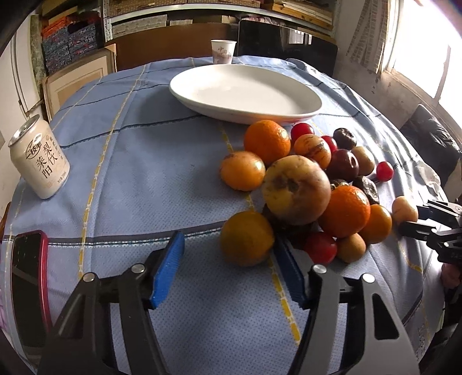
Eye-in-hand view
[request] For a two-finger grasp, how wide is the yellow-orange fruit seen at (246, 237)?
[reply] approximately 0.035m
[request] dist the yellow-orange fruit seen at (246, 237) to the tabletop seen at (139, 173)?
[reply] approximately 0.129m
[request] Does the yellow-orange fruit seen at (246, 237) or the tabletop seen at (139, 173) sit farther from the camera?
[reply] the tabletop
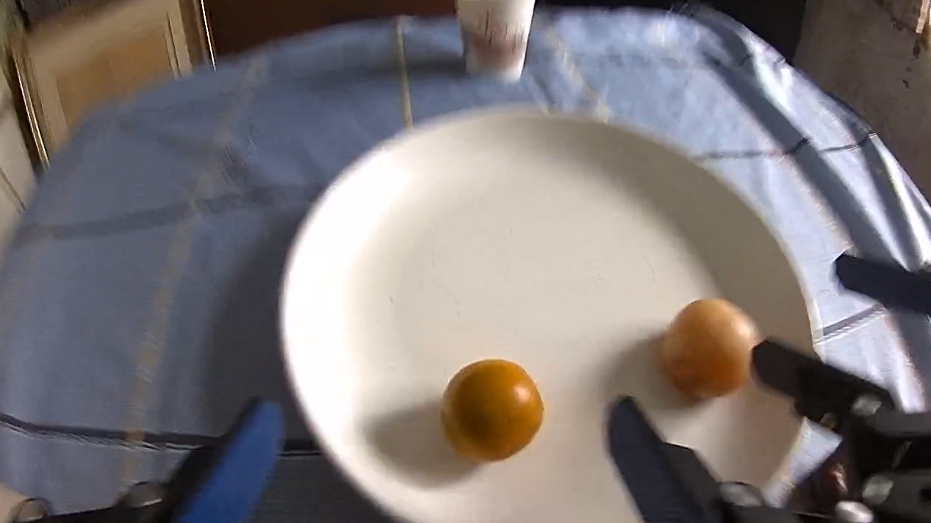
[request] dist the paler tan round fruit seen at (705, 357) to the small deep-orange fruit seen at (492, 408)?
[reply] approximately 0.095m
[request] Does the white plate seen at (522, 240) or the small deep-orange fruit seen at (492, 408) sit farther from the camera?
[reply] the white plate
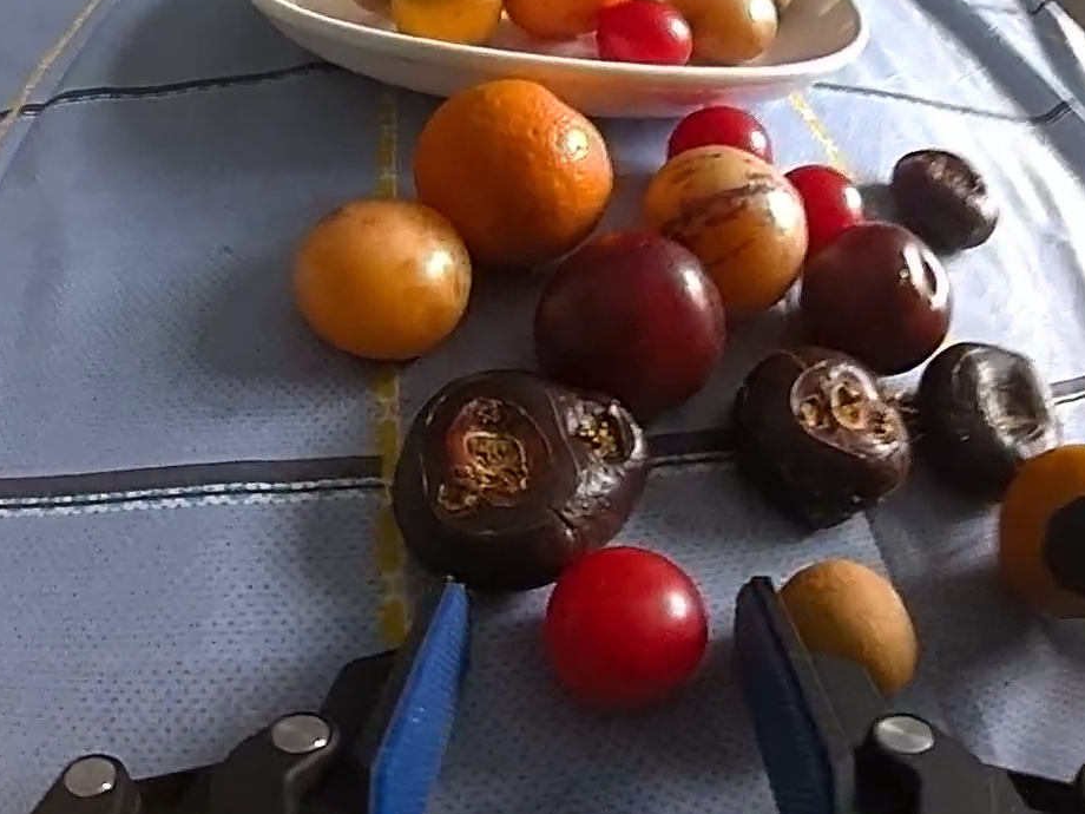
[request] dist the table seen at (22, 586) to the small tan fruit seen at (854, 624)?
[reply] approximately 0.160m
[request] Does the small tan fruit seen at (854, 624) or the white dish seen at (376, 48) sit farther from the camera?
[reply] the white dish
